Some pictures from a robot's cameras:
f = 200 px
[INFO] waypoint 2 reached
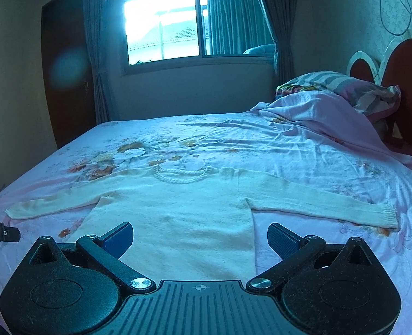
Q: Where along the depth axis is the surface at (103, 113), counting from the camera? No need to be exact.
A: 6 feet
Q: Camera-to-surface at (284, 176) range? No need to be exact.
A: 2 feet
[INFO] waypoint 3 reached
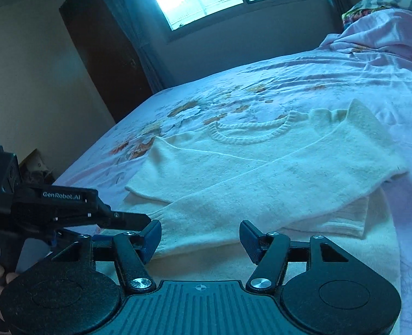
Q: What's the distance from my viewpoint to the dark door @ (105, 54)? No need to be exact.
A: 6 feet
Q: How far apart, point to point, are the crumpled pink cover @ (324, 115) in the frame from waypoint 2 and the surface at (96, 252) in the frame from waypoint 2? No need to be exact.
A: 3 feet
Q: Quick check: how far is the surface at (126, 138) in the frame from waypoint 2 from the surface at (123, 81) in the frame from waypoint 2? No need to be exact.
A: 4 feet
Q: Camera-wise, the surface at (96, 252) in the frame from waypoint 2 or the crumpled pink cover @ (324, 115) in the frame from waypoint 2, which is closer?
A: the surface at (96, 252) in the frame from waypoint 2
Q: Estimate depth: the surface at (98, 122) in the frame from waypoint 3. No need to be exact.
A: 8 feet
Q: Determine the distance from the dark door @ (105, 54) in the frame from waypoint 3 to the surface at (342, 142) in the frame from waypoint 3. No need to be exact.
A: 8 feet
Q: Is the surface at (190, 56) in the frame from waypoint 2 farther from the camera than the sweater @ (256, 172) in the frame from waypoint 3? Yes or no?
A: yes
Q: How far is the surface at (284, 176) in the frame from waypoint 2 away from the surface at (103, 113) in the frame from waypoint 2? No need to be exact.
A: 7 feet
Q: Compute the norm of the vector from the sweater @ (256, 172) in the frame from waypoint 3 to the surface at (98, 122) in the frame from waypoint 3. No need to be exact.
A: 9 feet
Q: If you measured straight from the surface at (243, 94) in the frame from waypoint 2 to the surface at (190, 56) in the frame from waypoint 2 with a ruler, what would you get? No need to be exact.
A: 2 feet
